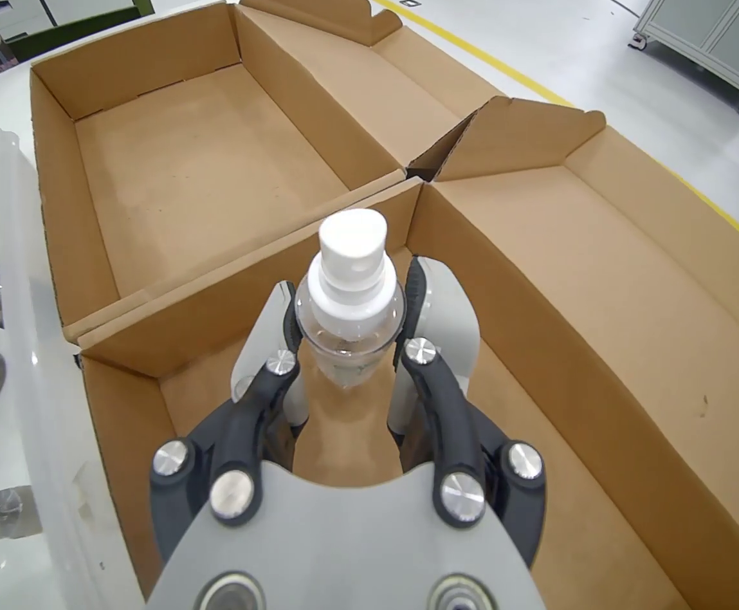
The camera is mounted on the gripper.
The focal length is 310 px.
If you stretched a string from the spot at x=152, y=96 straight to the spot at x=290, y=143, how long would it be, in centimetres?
18.6
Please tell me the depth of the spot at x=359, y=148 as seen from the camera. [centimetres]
22.4
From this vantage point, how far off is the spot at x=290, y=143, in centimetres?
29.0
